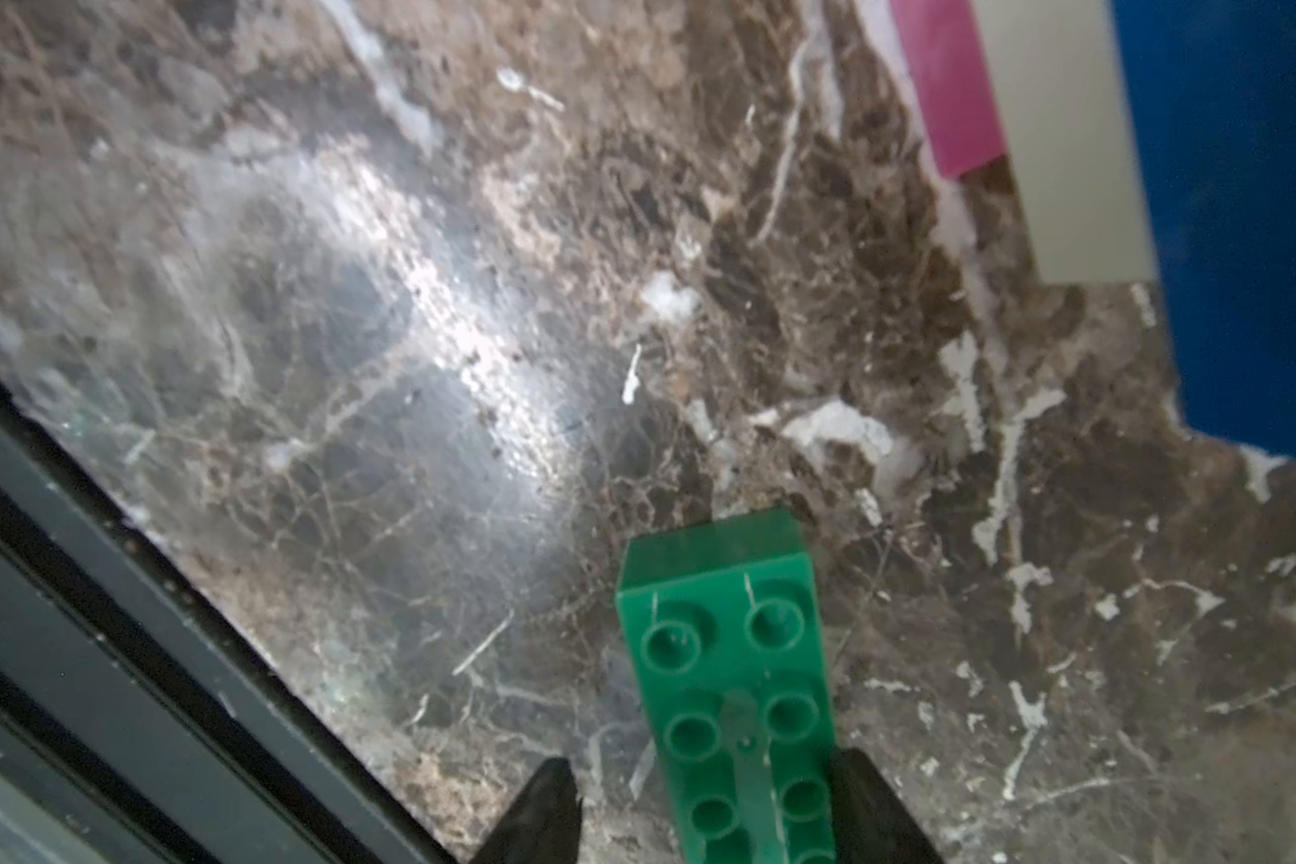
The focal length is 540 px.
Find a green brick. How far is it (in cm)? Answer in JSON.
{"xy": [718, 592], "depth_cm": 8.4}
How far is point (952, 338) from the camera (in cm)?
9.3
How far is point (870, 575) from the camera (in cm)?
10.6
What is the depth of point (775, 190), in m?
0.086
